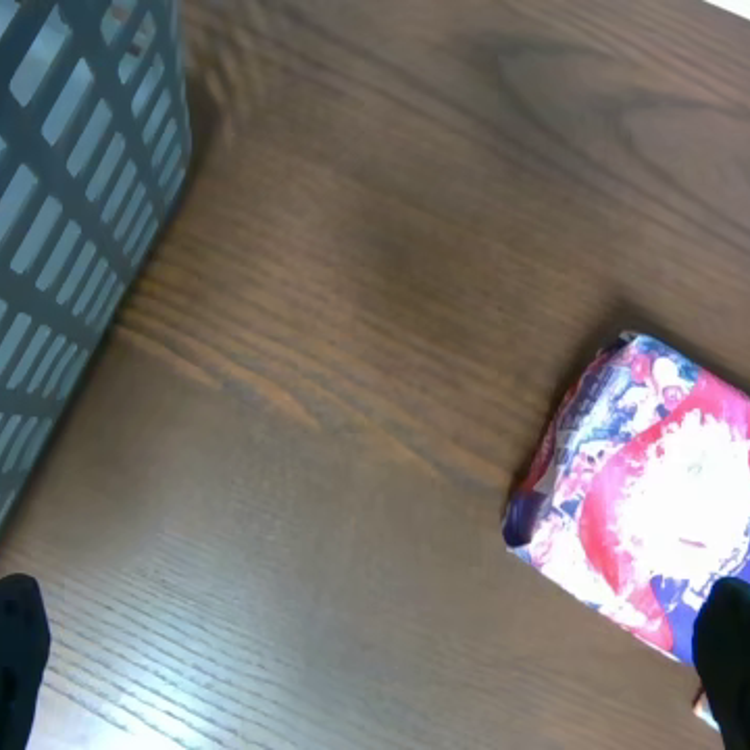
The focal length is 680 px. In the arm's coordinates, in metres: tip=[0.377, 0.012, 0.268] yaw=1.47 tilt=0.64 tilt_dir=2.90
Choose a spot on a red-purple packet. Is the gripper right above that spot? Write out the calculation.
Red-purple packet: at (663, 492)
Going straight down, the gripper lands at: (313, 528)
Offset right in the image ≈ 0.165 m
Offset up in the image ≈ 0.020 m
Image right, in the arm's axes = (cos(yaw), sin(yaw)) = (cos(1.47), sin(1.47)) = (0.101, 0.995)
Image up, in the arm's axes = (-sin(yaw), cos(yaw)) = (-0.995, 0.101)
Move = offset right · image right + offset up · image up = 0.165 · (0.101, 0.995) + 0.020 · (-0.995, 0.101) = (-0.003, 0.166) m
Target = tip + move = (0.377, 0.012) + (-0.003, 0.166) = (0.374, 0.178) m
Length of the move = √((-0.003)² + 0.166²) = 0.166 m
Lined up (within 0.02 m)? 0.166 ≥ 0.02, so no
